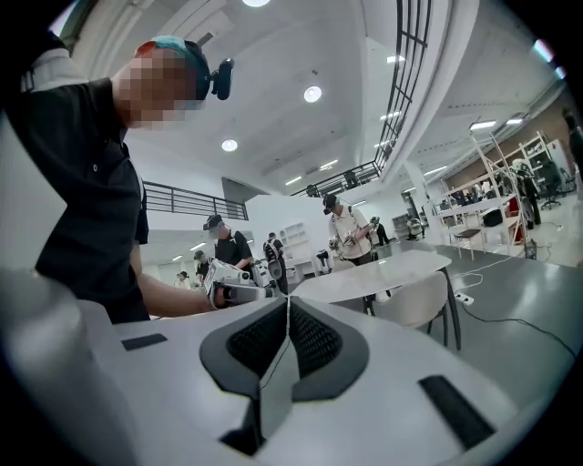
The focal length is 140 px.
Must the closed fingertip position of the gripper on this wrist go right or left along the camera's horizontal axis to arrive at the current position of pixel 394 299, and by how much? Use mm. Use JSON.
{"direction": "right", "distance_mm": 563}

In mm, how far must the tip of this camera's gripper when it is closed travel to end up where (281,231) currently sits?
4987

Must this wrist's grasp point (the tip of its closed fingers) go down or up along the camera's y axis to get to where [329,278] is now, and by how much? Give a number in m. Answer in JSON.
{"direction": "down", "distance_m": 0.408}

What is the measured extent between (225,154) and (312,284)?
6.573 meters

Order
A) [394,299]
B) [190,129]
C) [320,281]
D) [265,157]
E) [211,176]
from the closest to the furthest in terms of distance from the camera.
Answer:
[394,299]
[320,281]
[190,129]
[211,176]
[265,157]

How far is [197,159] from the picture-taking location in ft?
14.309

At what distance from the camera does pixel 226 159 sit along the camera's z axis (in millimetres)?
5610

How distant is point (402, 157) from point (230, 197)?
21.106 feet

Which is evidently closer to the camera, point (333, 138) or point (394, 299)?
point (394, 299)

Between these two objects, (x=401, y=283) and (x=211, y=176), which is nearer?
(x=401, y=283)

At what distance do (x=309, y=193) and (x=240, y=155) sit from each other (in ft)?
12.697

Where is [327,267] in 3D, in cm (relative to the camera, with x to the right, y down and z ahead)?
(112.5, 113.8, 427.9)

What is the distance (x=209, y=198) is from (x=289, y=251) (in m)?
3.503

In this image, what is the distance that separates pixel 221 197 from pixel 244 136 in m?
2.733

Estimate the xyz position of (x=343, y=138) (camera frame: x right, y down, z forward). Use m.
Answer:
(2.784, -5.070, 6.372)

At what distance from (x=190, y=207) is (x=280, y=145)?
4.856 m

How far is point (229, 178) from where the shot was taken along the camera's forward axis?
5932mm

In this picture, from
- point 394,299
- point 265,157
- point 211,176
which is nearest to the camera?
point 394,299

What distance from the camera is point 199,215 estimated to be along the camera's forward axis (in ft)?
12.456

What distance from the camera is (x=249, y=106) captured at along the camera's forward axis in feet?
12.040

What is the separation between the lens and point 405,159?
2742 mm

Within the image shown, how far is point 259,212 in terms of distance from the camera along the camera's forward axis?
553.9 cm

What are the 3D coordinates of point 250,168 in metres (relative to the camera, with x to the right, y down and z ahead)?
(-2.346, -3.489, 7.007)

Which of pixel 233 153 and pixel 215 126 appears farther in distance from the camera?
pixel 233 153

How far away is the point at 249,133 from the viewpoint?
479.3cm

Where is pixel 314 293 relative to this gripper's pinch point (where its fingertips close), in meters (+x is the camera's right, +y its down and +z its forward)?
(0.179, 0.426, 0.898)

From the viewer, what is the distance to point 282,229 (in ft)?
16.595
